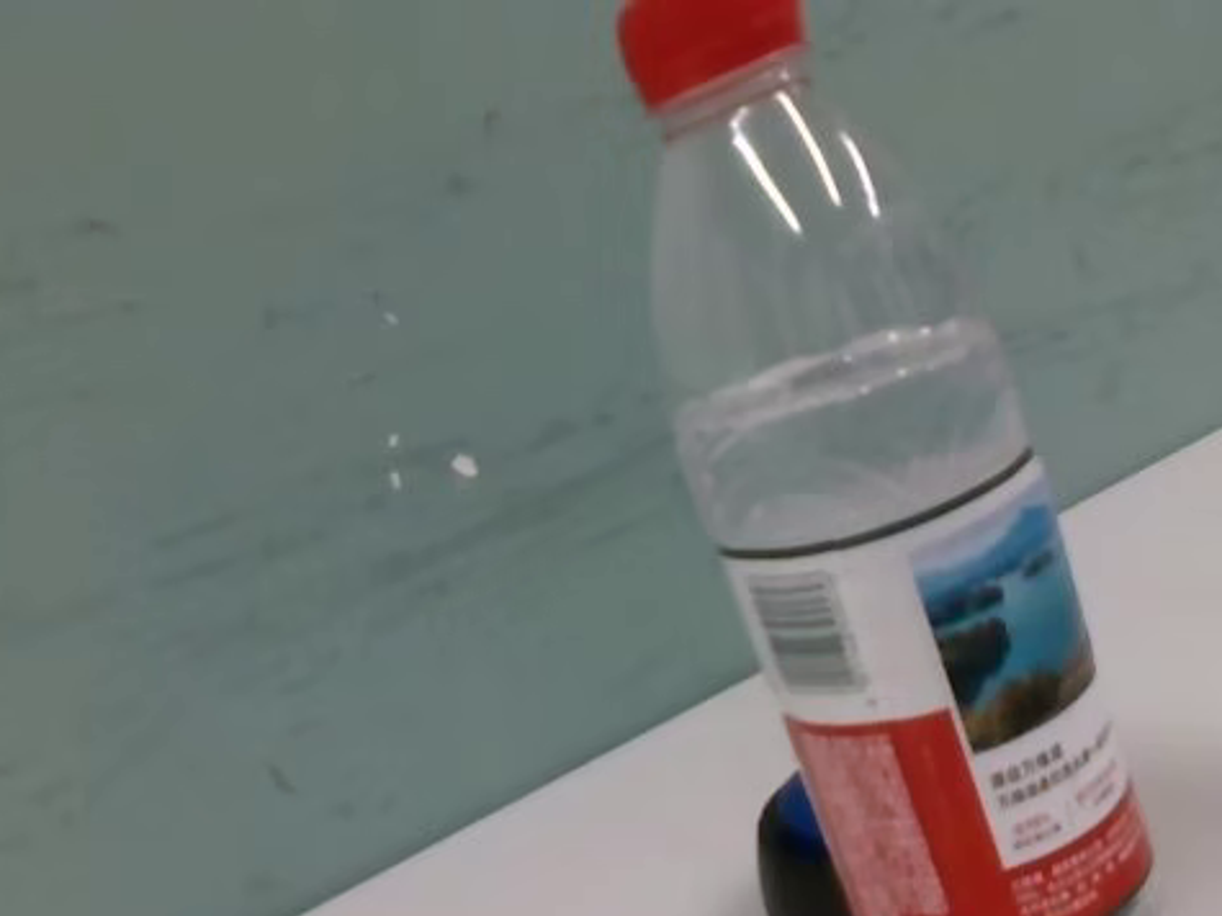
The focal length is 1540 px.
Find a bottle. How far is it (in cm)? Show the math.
Pixel: (868, 482)
Endpoints: (730, 571), (1039, 466)
Span in pixels = sqrt((1039 - 730)^2 + (571 - 466)^2) = 326 px
True span: about 6.0 cm
Distance = focal length * true span / span in pixels = 1540 * 6.0 / 326 = 28.3 cm
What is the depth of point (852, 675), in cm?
29.0
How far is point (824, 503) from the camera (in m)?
0.280
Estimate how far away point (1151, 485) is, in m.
0.677
